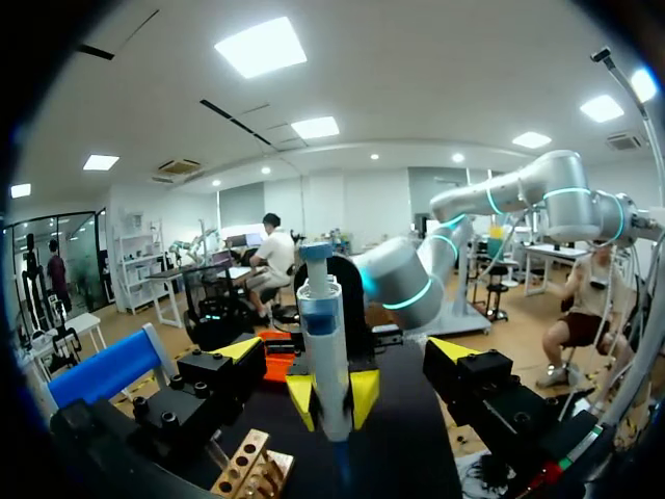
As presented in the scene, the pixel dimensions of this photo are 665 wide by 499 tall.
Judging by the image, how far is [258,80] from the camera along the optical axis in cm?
144.3

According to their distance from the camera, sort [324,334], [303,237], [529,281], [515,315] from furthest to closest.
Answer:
[303,237]
[529,281]
[515,315]
[324,334]

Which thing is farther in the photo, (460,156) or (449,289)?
(460,156)

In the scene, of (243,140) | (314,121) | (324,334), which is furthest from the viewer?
(243,140)

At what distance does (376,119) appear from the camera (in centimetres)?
263.2

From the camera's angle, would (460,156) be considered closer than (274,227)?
No

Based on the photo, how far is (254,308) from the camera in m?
1.56

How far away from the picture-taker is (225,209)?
5.74 metres

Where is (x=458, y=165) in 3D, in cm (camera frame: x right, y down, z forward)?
(286.4, -232.6, 457.6)

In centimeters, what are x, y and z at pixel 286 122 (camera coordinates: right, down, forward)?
(-76.6, -185.7, 249.2)

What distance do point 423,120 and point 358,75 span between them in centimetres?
141.9

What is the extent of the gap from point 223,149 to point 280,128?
3.632 feet

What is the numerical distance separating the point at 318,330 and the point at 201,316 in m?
1.86

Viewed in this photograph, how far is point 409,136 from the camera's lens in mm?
3275

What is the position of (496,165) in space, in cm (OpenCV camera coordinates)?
(373.4, -229.2, 407.5)

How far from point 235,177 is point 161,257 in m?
2.55

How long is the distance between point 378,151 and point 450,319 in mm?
3180

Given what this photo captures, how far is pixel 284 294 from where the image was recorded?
150.37 inches

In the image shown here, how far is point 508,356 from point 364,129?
349.6cm

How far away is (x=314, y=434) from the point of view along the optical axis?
354mm

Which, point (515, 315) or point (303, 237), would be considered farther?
point (303, 237)

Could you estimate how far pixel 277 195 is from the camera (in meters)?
5.46

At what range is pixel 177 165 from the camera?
9.440 feet
